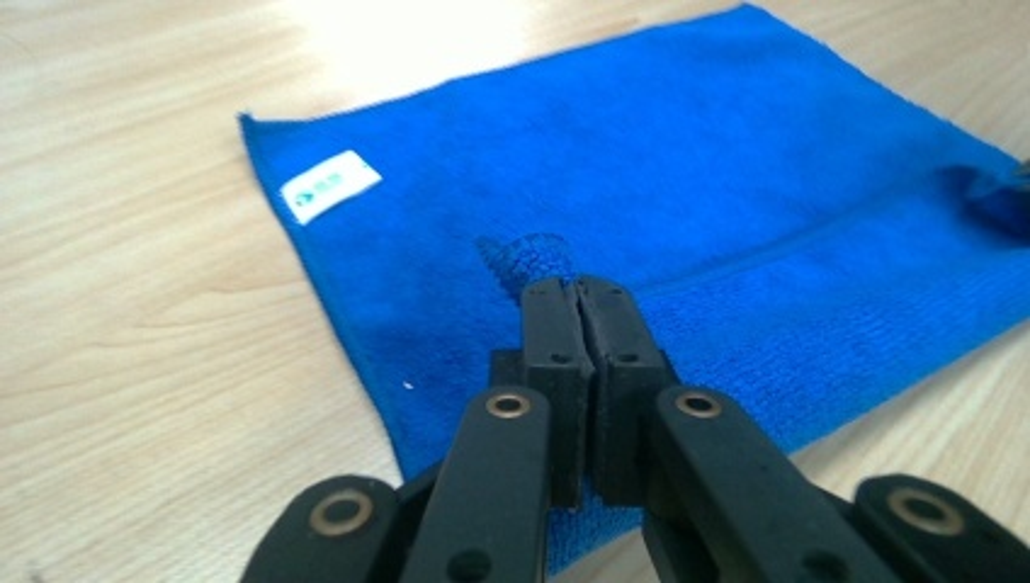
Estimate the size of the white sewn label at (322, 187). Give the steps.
Actual span ≈ 3.5 cm
Edge pixels: (287, 207), (366, 163)
Apparent span = sqrt((366 - 287)^2 + (207 - 163)^2) = 90 px
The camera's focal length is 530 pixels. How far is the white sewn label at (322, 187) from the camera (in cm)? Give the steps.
Distance = focal length * actual span / apparent span = 530 * 3.5 / 90 = 20.6 cm
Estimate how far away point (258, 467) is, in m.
0.144
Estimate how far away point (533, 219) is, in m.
0.201
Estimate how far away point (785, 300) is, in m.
0.181
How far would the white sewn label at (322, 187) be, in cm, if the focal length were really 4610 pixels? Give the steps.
Distance = focal length * actual span / apparent span = 4610 * 3.5 / 90 = 179.3 cm
